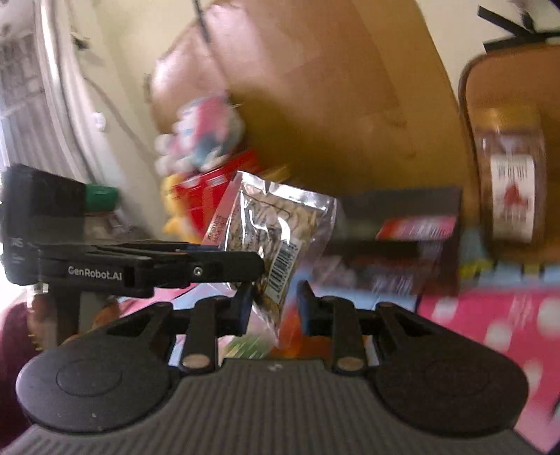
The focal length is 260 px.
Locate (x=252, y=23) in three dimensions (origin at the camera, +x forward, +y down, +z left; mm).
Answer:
(382, -381, 41)

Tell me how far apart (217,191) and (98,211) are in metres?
0.669

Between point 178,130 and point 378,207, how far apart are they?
0.475m

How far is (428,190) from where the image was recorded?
31.2cm

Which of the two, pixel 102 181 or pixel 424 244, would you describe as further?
pixel 102 181

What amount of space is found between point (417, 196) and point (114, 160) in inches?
35.03

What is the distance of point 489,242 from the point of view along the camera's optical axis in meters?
0.254

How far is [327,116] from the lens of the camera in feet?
1.383

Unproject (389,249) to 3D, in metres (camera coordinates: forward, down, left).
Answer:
(0.250, 0.024, -0.118)

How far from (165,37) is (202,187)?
0.461m

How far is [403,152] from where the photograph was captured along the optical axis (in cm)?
37.5

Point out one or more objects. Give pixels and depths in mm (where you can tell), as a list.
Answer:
- seed bag (270,238)
- red gift box (210,189): 493 mm
- plush toy (203,133): 468 mm
- dark box (396,238): 240 mm

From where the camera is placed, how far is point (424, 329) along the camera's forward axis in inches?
2.59

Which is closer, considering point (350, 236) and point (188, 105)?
point (350, 236)

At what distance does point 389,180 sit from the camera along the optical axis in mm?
416

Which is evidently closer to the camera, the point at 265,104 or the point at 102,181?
the point at 265,104

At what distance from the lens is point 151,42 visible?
1.845ft

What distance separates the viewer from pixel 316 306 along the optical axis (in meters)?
0.103
